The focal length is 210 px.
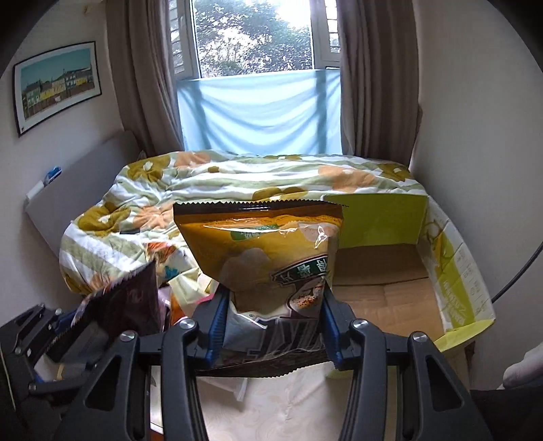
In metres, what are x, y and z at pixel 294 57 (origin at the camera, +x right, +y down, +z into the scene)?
(0.149, -1.246, 1.094)

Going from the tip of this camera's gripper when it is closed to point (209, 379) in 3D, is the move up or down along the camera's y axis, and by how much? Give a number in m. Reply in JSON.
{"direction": "down", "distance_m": 0.193}

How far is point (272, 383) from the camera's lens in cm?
25.2

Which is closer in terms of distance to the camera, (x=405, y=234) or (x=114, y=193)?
(x=405, y=234)

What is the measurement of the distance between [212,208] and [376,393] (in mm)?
114

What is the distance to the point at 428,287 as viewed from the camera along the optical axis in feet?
1.09

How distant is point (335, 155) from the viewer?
4.240 feet

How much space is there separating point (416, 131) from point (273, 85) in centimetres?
107.8

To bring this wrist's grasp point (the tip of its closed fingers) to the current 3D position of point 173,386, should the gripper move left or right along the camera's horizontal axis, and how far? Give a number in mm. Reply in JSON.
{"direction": "left", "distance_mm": 31}

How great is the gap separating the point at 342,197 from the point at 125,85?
175.5 cm

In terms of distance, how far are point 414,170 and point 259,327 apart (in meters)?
1.59

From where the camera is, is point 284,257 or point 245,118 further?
point 245,118

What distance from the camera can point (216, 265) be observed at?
0.351 ft

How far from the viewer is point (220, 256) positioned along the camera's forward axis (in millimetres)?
105

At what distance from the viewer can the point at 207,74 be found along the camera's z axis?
3.890 feet

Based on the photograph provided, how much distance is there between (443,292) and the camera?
0.29m

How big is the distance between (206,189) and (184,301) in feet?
2.71

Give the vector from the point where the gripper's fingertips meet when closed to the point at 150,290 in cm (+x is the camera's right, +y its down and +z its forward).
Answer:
(-9.2, 0.7, 0.1)

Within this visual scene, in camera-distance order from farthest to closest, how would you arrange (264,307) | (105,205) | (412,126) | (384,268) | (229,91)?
(229,91), (412,126), (105,205), (384,268), (264,307)

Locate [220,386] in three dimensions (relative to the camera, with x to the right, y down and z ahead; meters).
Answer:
(-0.081, 0.234, 0.243)

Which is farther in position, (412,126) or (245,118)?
(245,118)

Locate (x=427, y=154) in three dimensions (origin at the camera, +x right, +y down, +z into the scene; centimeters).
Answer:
(99.8, -50.4, 101.1)

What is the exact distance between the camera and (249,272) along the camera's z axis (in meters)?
0.10

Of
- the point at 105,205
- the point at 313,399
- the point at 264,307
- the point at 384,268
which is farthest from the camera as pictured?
the point at 105,205

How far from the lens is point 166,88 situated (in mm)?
1089

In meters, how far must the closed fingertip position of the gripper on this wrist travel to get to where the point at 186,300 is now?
0.26

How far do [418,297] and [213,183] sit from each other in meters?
1.02
